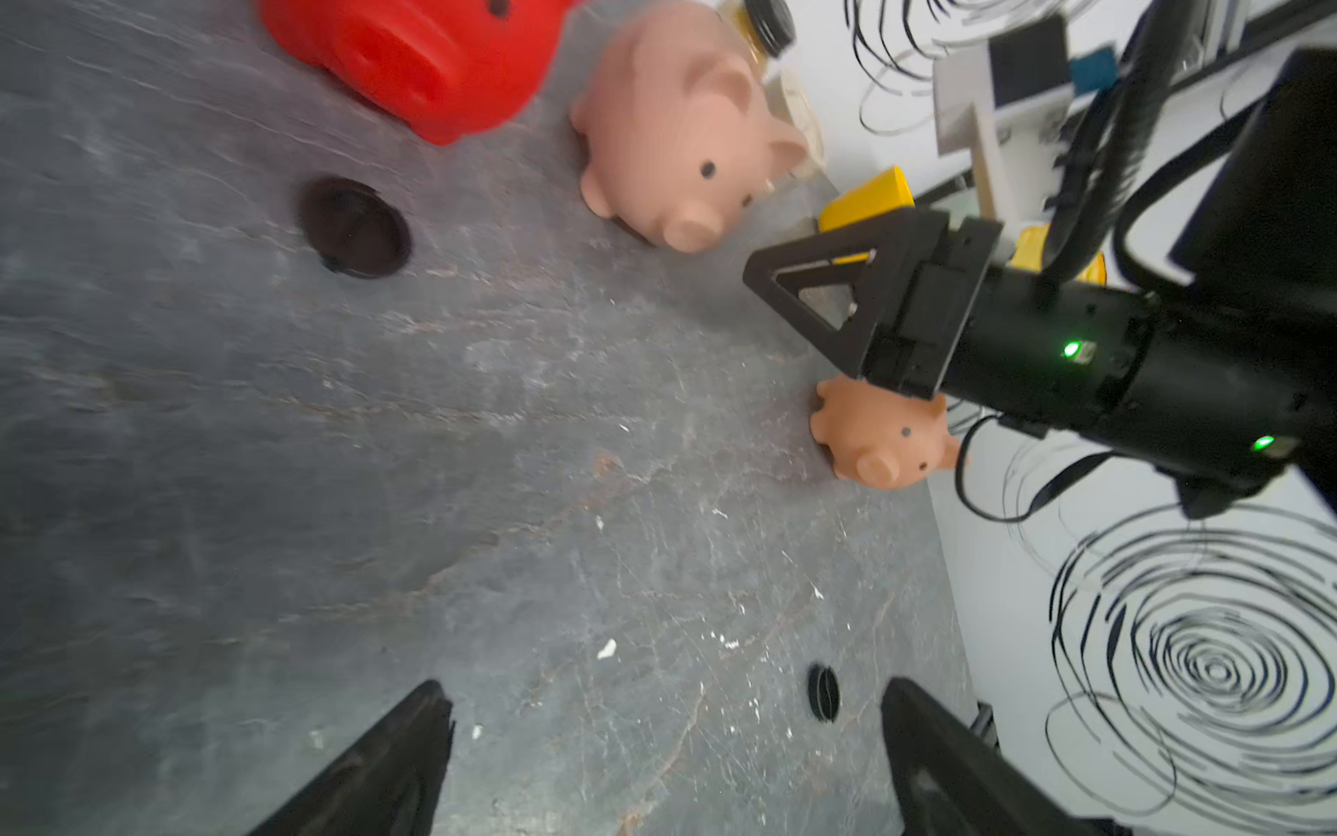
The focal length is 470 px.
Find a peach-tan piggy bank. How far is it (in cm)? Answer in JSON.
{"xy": [888, 439], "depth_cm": 38.3}
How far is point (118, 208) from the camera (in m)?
0.13
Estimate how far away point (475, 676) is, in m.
0.17
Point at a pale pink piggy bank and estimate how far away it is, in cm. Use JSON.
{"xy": [689, 143], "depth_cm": 22.8}
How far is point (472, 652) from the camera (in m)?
0.17
